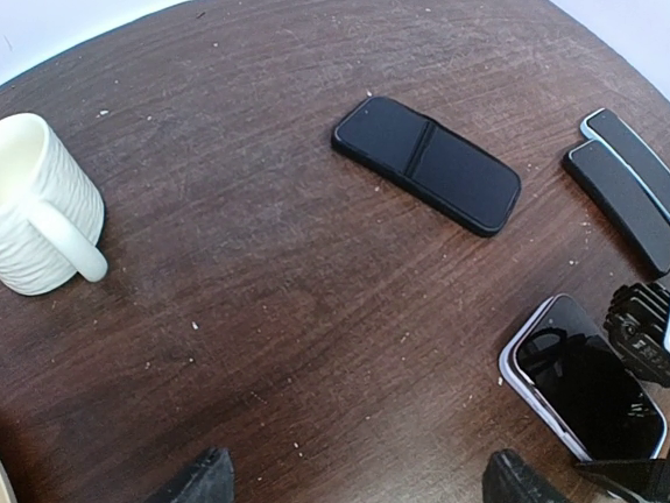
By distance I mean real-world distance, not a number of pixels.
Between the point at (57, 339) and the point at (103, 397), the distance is 2 inches.
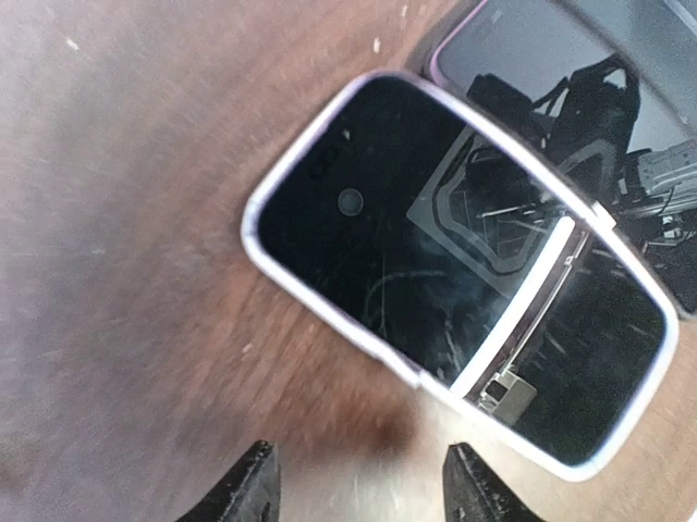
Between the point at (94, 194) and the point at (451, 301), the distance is 5 inches.
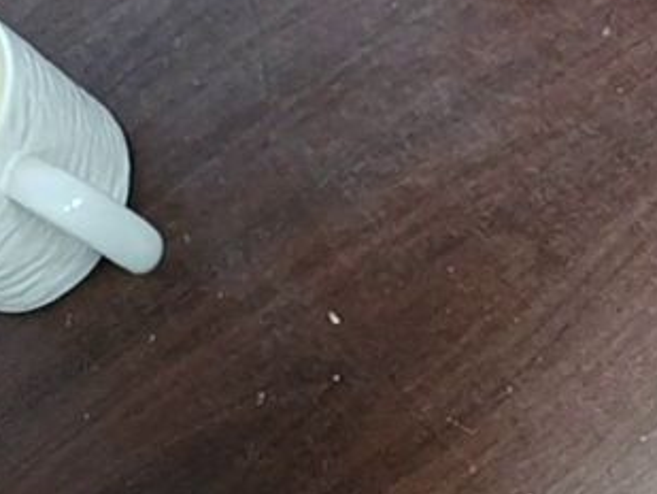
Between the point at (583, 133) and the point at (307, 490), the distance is 7 inches.
